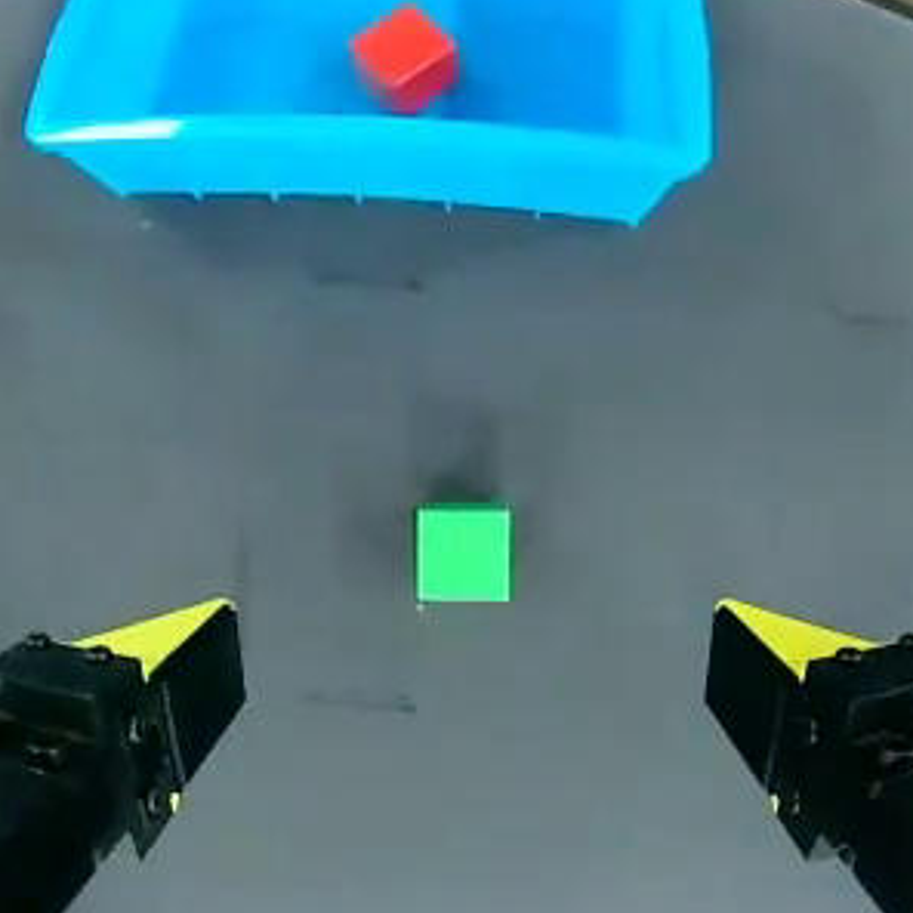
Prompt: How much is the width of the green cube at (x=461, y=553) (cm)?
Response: approx. 3.0 cm

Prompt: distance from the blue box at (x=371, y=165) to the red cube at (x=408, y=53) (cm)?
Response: approx. 5.0 cm

